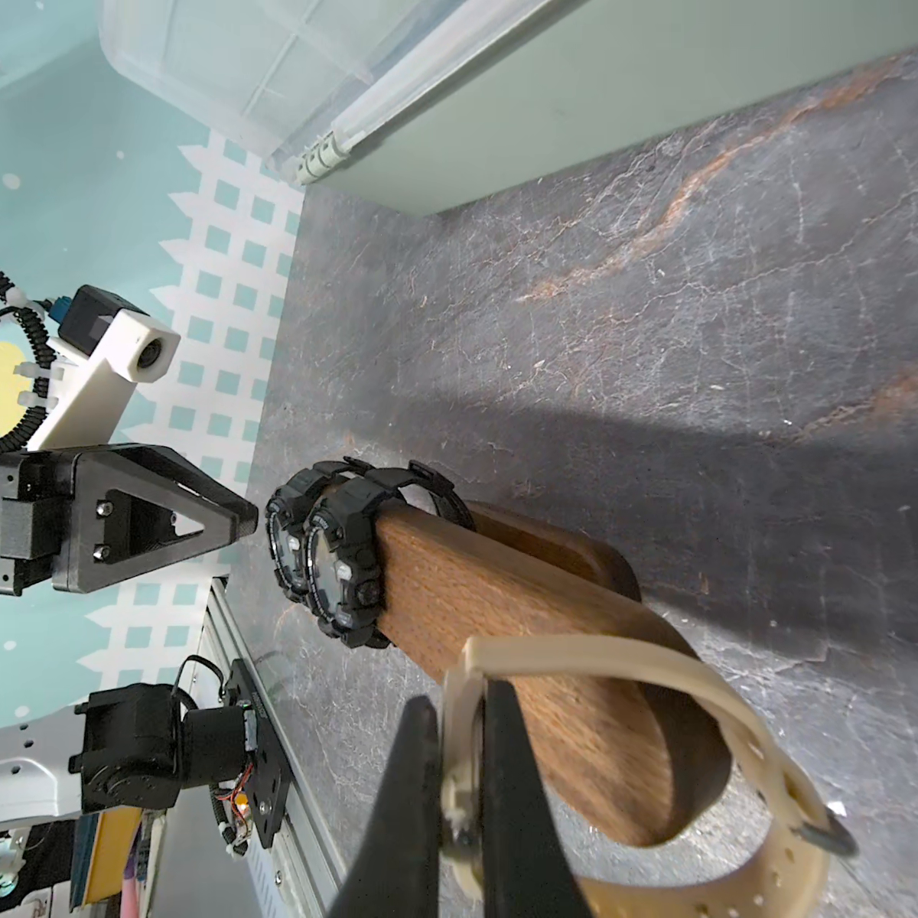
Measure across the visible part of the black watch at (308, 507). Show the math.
Physical span ≈ 6.5 cm
Edges: (274, 574), (333, 460)
Span in pixels = sqrt((333 - 274)^2 + (574 - 460)^2) = 128 px
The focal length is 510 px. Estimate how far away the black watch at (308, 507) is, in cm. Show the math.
Distance from the camera = focal length * physical span / span in pixels = 510 * 6.5 / 128 = 25.9 cm
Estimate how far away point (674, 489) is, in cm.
20.4
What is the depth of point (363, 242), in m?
0.51
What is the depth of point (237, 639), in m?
0.65
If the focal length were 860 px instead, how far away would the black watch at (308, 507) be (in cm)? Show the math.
Distance from the camera = focal length * physical span / span in pixels = 860 * 6.5 / 128 = 43.7 cm
